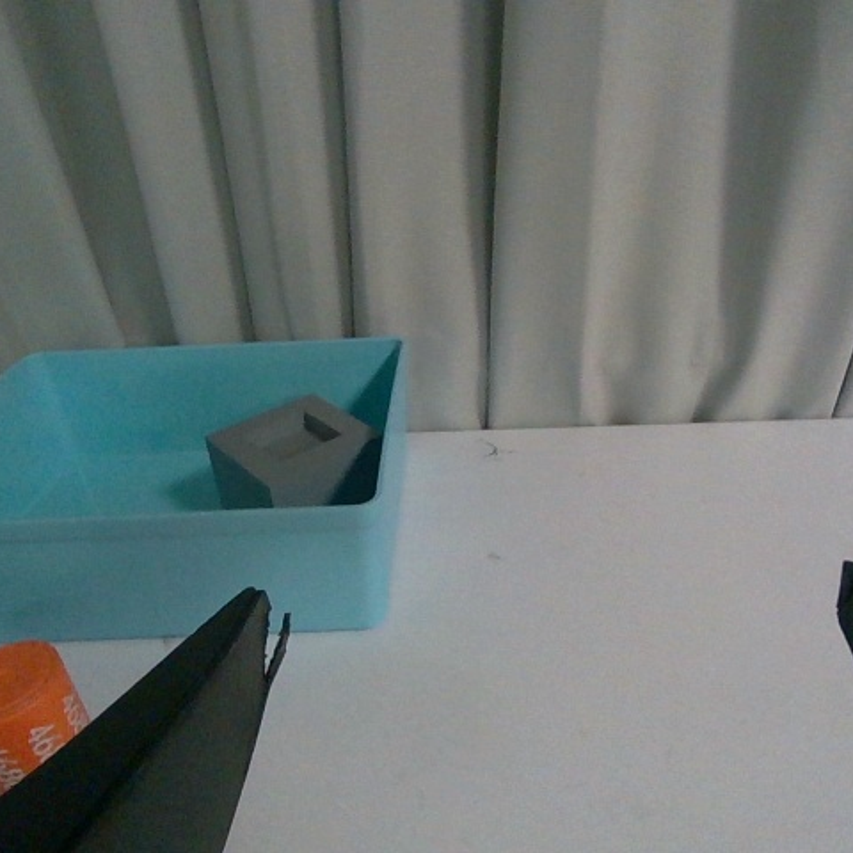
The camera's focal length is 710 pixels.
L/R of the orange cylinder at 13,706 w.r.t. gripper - left
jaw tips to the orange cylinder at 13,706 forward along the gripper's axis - 12.9 cm
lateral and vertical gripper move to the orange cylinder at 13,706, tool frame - left by 20.8 cm / down by 18.6 cm
